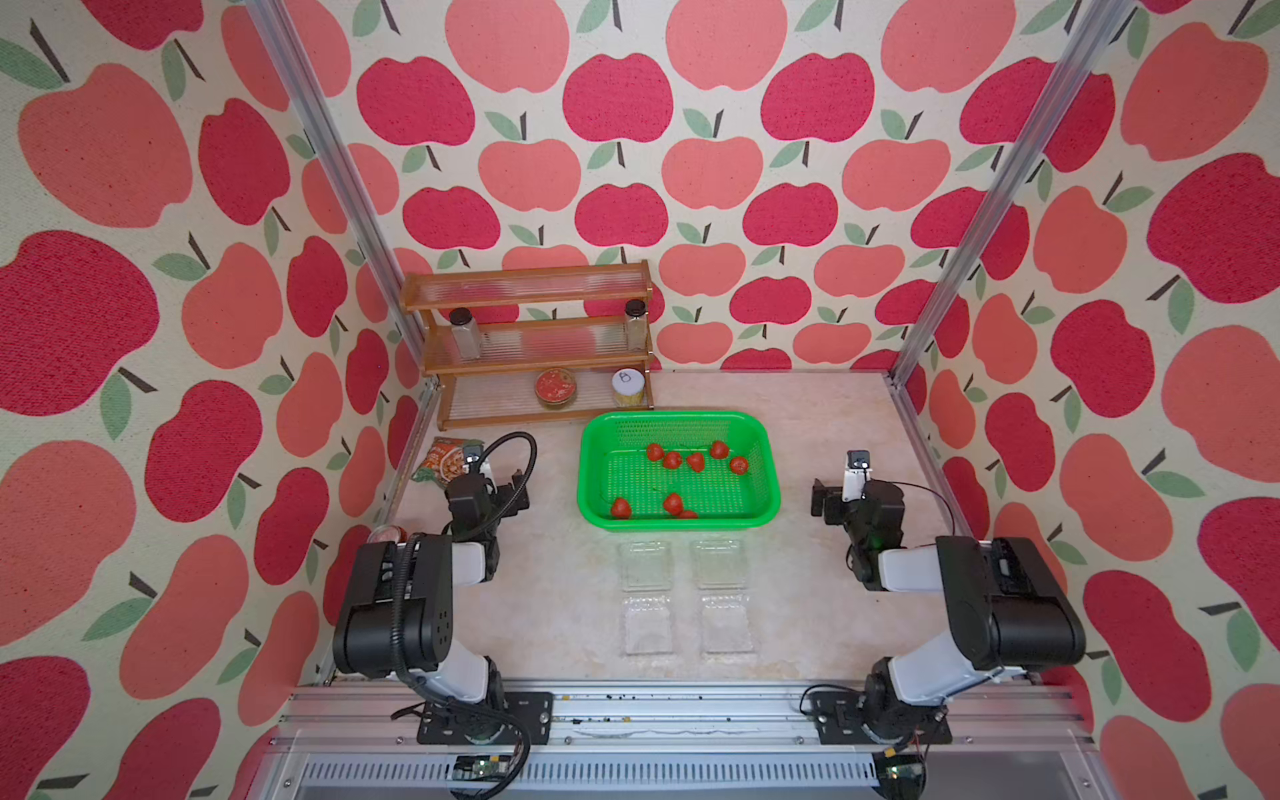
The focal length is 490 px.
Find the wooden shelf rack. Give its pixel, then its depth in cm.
(503, 346), 116.8 cm
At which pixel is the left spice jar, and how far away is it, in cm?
(463, 321), 98.4 cm
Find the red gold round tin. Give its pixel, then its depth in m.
(555, 388), 1.138 m
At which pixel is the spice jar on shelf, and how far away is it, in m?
(636, 317), 1.002 m
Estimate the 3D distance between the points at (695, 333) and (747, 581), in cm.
58.7
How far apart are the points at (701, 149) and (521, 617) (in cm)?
89.6
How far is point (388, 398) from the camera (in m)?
1.065
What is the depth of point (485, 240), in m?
1.002
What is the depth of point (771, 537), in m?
0.948
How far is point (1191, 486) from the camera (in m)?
0.597
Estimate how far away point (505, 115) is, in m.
0.832
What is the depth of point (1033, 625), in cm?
45.7
